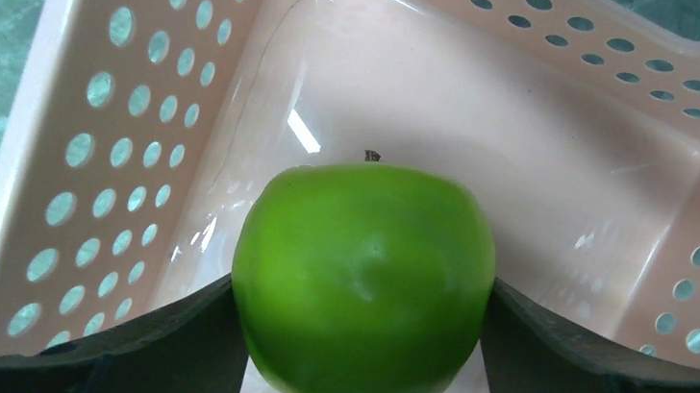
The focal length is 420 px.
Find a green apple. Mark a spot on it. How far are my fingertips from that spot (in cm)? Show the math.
Where the fingertips would meet: at (369, 278), depth ≈ 14.9 cm
Green apple: at (362, 265), depth ≈ 10.1 cm
Ahead = object depth - fingertip depth = 10.1 - 14.9 = -4.8 cm
Right of the fingertips ≈ 0.0 cm
Down from the fingertips ≈ -0.9 cm
Straight-line distance = sqrt(ahead^2 + right^2 + down^2) = sqrt((-4.8)^2 + 0.0^2 + (-0.9)^2) = 4.9 cm
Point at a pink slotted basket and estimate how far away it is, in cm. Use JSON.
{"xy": [610, 126], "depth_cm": 16.8}
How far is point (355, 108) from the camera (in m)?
0.16
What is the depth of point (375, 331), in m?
0.10
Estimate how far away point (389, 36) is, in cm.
15.7
